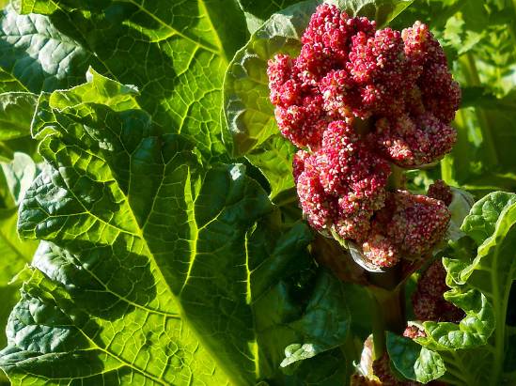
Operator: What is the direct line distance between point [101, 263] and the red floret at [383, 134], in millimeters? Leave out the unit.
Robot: 221
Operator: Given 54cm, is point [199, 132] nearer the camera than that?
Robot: no
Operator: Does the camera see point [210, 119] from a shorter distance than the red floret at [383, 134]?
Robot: no
